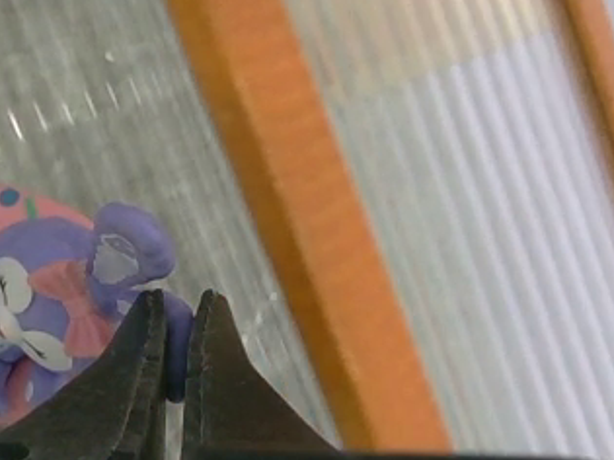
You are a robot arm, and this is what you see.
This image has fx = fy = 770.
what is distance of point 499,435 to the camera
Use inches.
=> ~6.4 inches.
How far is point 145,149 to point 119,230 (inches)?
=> ~6.3 inches.
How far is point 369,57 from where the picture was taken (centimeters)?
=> ~15.2 centimeters.
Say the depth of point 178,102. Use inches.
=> ~12.2 inches.
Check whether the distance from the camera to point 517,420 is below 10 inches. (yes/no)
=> Yes.
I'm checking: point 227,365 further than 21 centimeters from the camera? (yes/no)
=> No.
